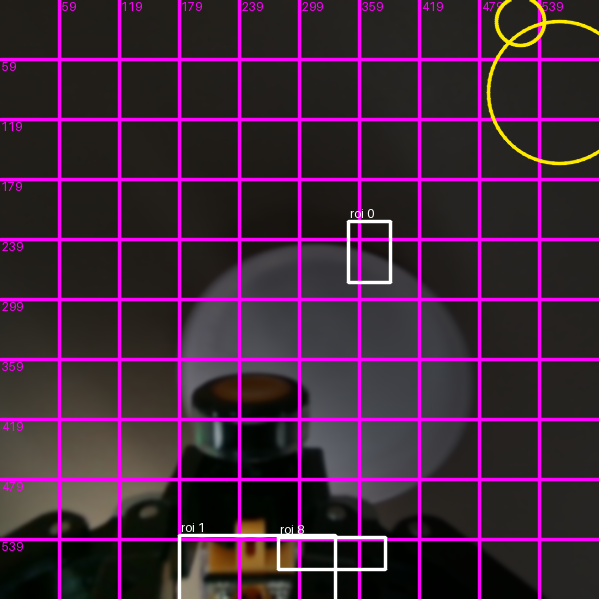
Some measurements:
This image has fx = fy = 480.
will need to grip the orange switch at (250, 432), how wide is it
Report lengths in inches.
1.3
